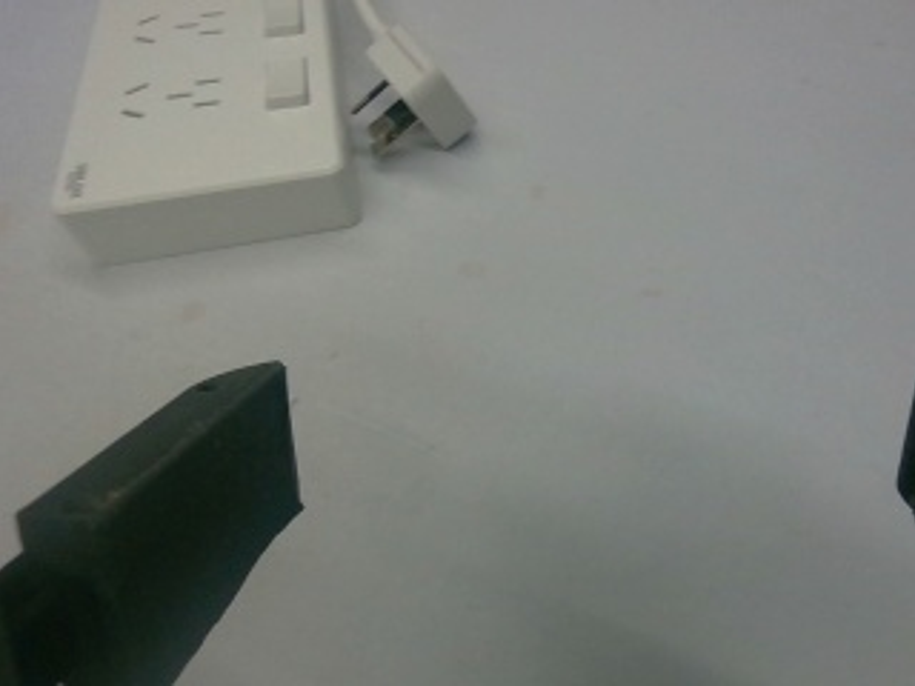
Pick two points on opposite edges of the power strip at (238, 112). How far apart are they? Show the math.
Physical size ~ 8.6 cm
Edges: (69, 138), (338, 98)
Size in the image = sqrt((338 - 69)**2 + (138 - 98)**2) = 272 px
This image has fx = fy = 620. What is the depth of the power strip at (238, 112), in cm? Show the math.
Distance from the camera = focal length * physical size / size in the image = 620 * 8.6 / 272 = 19.6 cm
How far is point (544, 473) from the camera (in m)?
0.17
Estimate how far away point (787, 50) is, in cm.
27.9
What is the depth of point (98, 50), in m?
0.23
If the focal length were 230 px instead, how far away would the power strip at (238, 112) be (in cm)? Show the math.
Distance from the camera = focal length * physical size / size in the image = 230 * 8.6 / 272 = 7.3 cm
